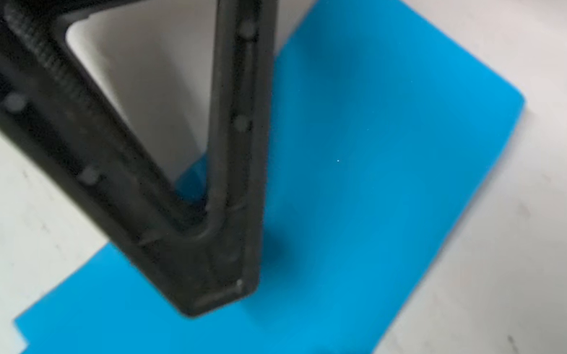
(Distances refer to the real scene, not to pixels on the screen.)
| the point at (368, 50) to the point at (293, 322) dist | 7.4 cm. |
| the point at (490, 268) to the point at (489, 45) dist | 6.3 cm. |
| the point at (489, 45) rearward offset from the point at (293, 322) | 2.8 cm. |
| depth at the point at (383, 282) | 11.4 cm. |
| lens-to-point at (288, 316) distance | 11.3 cm. |
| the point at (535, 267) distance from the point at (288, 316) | 5.9 cm. |
